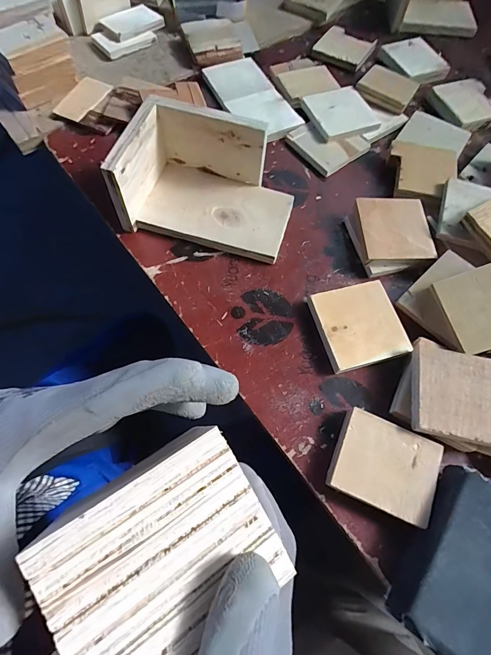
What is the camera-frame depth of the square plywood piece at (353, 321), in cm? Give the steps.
Opposite edges: (345, 287), (374, 364)
Real size across the line of sight ≈ 9.2 cm
Size in the image = √((374 - 345)² + (364 - 287)²) = 82 px
Focal length ≈ 340 px
Depth = focal length × real size / size in the image = 340 × 9.2 / 82 = 38.1 cm
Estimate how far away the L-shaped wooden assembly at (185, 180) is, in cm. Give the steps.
Opposite edges: (103, 161), (293, 204)
Real size across the line of sight ≈ 22.9 cm
Size in the image = √((293 - 103)² + (204 - 161)²) = 195 px
Depth = focal length × real size / size in the image = 340 × 22.9 / 195 = 39.9 cm
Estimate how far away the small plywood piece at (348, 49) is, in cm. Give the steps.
Opposite edges: (318, 39), (368, 58)
Real size across the line of sight ≈ 9.1 cm
Size in the image = √((368 - 318)² + (58 - 39)²) = 53 px
Depth = focal length × real size / size in the image = 340 × 9.1 / 53 = 58.4 cm
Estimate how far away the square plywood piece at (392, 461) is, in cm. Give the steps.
Opposite edges: (336, 445), (436, 489)
Real size across the line of sight ≈ 10.4 cm
Size in the image = √((436 - 336)² + (489 - 445)²) = 109 px
Depth = focal length × real size / size in the image = 340 × 10.4 / 109 = 32.4 cm
